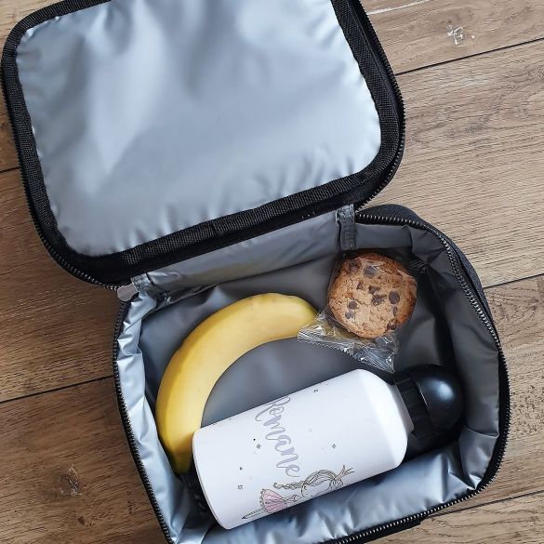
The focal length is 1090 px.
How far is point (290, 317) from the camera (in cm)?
74.0
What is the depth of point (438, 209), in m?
0.764
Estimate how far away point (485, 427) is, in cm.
71.5
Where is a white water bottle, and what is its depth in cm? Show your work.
Location: (319, 441)
Edges: (200, 484), (458, 387)
Span in pixels = √((458 - 200)² + (484 - 387)²) = 276 px
Real span ≈ 18.0 cm
Depth = focal length · real span / span in pixels = 1090 · 18.0 / 276 = 71.1 cm
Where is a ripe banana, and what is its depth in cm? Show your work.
Location: (215, 360)
Edges: (159, 434), (278, 295)
Span in pixels = √((278 - 159)² + (434 - 295)²) = 183 px
Real span ≈ 12.4 cm
Depth = focal length · real span / span in pixels = 1090 · 12.4 / 183 = 73.9 cm
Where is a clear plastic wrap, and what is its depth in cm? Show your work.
Location: (364, 310)
Edges: (346, 353), (387, 257)
Span in pixels = √((387 - 346)² + (353 - 257)²) = 104 px
Real span ≈ 7.1 cm
Depth = focal length · real span / span in pixels = 1090 · 7.1 / 104 = 74.4 cm
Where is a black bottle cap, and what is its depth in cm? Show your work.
Location: (431, 399)
Edges: (415, 367), (446, 431)
Span in pixels = √((446 - 415)² + (431 - 367)²) = 71 px
Real span ≈ 4.6 cm
Depth = focal length · real span / span in pixels = 1090 · 4.6 / 71 = 70.6 cm
